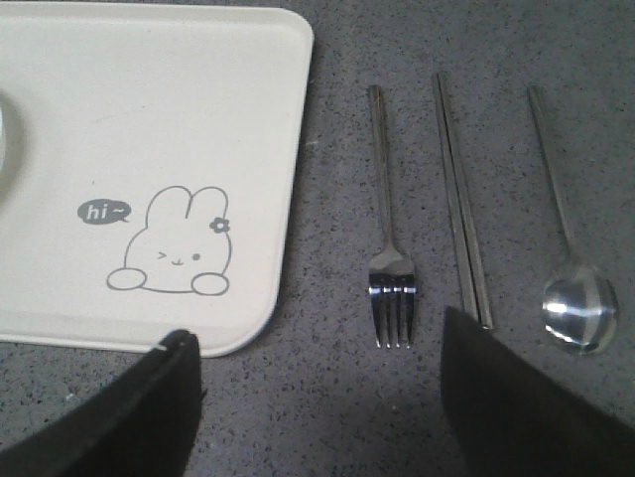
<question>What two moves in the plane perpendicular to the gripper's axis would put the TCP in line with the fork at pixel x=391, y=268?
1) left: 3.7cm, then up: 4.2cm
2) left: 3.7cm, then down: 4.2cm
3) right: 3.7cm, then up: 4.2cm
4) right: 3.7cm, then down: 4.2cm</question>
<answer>4)</answer>
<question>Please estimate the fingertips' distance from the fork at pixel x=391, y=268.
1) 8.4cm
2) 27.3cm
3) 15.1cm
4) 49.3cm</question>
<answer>3)</answer>
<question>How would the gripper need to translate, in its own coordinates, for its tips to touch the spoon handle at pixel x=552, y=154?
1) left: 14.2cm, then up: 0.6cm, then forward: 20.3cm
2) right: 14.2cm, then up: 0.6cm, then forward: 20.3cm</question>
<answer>2)</answer>
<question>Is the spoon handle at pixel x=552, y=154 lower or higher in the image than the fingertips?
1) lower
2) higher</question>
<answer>2)</answer>
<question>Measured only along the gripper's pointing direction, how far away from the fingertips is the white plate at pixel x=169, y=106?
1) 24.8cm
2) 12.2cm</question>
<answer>1)</answer>
